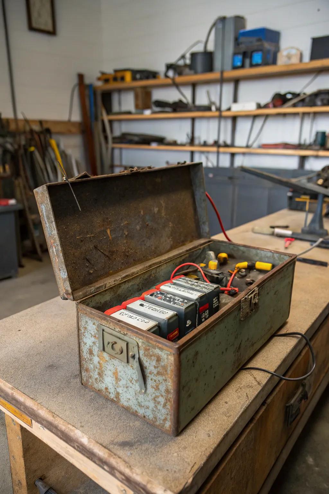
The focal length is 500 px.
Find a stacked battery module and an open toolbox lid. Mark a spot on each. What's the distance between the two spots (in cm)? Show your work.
Stacked battery module: pixel (170, 307), depth ~ 78.6 cm
Open toolbox lid: pixel (120, 222), depth ~ 92.8 cm
Gap in the image plane ~ 16.7 cm
Depth gap = 92.8 - 78.6 = 14.2 cm
Total distance = sqrt(gap in the image plane**2 + depth gap**2) = sqrt(16.7**2 + 14.2**2) = 21.9 cm
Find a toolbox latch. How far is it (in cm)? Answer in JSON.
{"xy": [121, 350], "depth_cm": 71.7}
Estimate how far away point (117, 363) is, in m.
0.729
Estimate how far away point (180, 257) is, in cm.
104.3
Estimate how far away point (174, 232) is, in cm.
107.5
